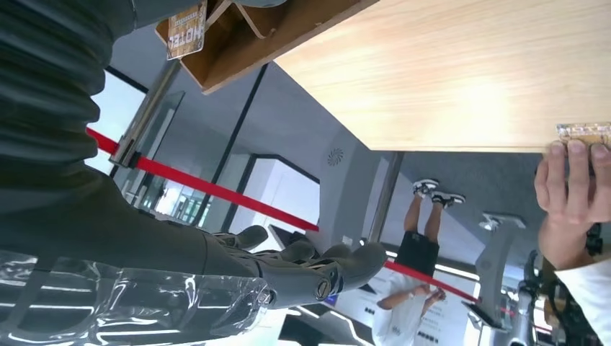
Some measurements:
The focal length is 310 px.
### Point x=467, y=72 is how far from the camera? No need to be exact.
It's roughly 30 cm from the lens.

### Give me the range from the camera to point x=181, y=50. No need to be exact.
19 cm, roughly.

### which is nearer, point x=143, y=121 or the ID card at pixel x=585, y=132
The ID card at pixel x=585, y=132 sits closer.

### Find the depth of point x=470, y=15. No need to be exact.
The depth is 24 cm.

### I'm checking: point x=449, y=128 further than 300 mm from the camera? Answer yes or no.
yes

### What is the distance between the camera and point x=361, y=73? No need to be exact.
36 cm.

